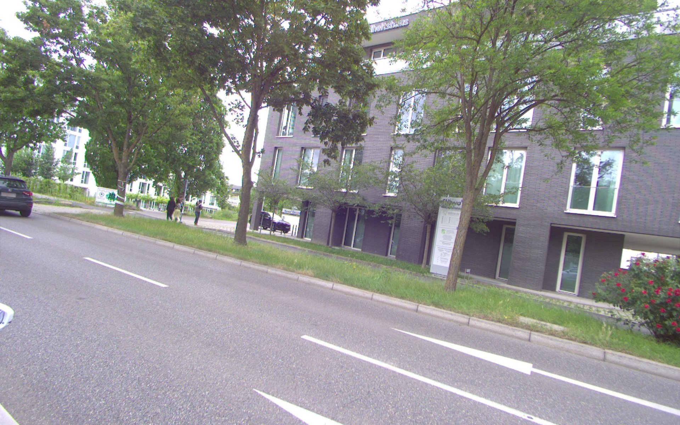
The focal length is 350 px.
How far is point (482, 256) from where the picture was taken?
18.0m

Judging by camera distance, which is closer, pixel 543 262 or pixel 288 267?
pixel 288 267

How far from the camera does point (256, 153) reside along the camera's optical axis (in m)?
12.3

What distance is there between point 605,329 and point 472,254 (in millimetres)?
12220

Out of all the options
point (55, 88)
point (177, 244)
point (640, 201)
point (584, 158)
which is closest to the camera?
point (584, 158)

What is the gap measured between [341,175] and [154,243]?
9.67m

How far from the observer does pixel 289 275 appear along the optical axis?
8.60 metres

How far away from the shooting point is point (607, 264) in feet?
49.3

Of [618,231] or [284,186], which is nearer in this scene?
[618,231]

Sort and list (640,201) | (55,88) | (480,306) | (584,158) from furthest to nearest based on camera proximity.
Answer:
(55,88) → (640,201) → (584,158) → (480,306)

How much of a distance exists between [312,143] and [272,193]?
504 centimetres

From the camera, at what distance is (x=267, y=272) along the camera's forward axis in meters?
8.95

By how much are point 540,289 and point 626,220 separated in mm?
4110

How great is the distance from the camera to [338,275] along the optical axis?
860 centimetres

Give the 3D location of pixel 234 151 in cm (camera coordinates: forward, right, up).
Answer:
(1210, -372, 234)

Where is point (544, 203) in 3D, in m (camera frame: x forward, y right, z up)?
(15.35, 8.93, 0.79)

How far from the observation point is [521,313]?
7.28 metres

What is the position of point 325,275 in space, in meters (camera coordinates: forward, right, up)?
(8.50, -0.39, -1.25)

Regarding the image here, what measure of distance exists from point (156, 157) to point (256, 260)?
93.5 ft

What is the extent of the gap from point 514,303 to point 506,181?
9.74 metres

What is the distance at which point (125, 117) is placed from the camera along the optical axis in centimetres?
1748

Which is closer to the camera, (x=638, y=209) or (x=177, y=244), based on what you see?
(x=177, y=244)

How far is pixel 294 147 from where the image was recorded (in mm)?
24659
